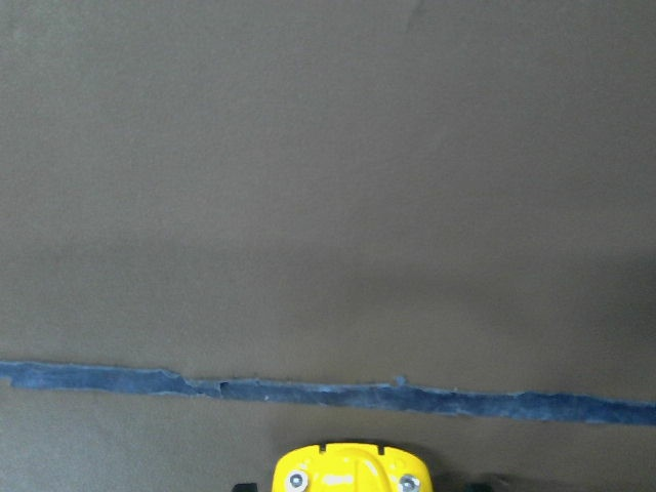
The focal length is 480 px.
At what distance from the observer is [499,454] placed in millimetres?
150

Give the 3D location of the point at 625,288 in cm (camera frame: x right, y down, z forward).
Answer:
(8.4, 1.1, 13.4)

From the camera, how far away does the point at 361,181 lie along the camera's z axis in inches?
5.08

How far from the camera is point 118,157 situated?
0.426 ft

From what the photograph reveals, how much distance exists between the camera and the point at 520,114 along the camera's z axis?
12.3cm

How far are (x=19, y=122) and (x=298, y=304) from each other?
0.091 meters

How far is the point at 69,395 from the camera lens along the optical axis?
0.150 m

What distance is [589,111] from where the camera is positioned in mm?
122

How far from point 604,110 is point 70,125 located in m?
0.140

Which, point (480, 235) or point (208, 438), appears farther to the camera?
point (208, 438)

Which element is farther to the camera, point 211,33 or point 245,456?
point 245,456

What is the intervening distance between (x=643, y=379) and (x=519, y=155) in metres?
0.078

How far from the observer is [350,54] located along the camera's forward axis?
121 millimetres

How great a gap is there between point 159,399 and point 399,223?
9.2cm

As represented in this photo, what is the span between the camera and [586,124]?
4.85 inches

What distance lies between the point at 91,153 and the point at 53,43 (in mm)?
29

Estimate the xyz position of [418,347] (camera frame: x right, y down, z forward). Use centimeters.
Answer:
(2.7, 2.9, 14.1)

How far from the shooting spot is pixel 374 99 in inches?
4.86

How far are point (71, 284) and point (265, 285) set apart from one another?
5.8 cm

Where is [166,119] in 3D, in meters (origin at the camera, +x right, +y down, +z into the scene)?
(-0.043, -0.034, 0.127)
